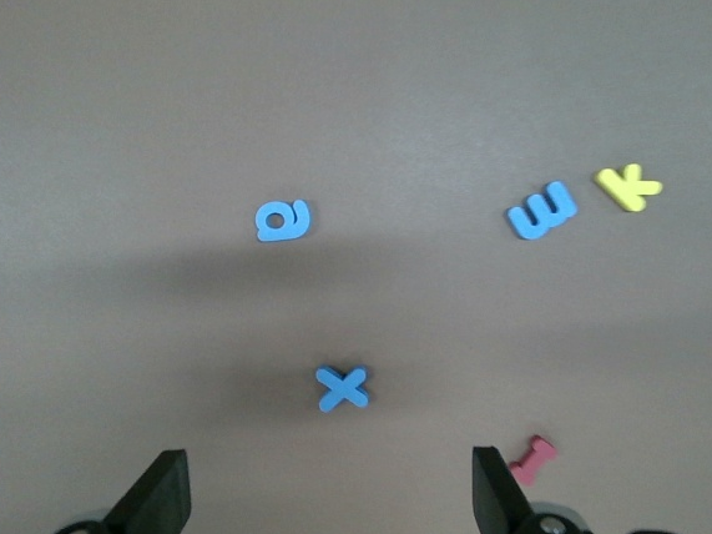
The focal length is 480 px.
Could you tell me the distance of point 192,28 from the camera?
0.290 meters

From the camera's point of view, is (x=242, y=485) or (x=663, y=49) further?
(x=242, y=485)

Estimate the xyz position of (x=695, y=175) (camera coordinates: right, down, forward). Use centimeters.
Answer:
(20.7, -5.6, 29.0)

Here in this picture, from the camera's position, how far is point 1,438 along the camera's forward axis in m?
0.322

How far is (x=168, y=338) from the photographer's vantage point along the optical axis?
0.311 m

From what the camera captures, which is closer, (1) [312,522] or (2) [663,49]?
(2) [663,49]

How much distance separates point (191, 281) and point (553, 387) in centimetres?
24.1

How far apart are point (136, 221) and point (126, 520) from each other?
0.226m

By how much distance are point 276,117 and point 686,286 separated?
10.85 inches

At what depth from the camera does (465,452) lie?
1.029ft

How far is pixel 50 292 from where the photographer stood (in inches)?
12.20

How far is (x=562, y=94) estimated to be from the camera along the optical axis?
0.288 metres

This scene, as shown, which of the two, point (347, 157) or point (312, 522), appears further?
point (312, 522)

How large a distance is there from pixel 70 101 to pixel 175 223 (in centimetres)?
9.6

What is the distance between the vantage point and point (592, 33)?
0.930ft

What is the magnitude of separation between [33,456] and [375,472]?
232mm

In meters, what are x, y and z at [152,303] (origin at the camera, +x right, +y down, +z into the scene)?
(-0.130, 0.024, 0.309)

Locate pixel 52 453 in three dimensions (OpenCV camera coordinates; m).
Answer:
(-0.205, 0.126, 0.322)

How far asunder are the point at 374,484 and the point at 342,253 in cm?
15.6

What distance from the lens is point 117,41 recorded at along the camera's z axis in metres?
0.292

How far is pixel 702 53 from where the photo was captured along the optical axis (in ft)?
0.928
